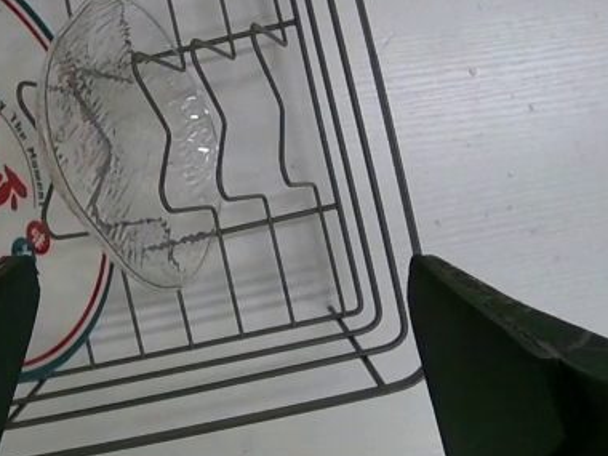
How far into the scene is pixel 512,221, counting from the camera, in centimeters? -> Along the camera's viewing axis, pixel 512,221 is 38.7 cm out.
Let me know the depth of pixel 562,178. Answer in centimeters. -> Pixel 562,178 lies at roughly 38.7 cm from the camera.
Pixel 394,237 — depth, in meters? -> Pixel 394,237 lies at roughly 0.384 m from the camera.
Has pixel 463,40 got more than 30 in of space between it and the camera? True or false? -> false
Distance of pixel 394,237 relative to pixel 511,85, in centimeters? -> Pixel 511,85 and pixel 394,237 sit about 11.5 cm from each other.
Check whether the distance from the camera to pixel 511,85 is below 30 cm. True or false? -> false
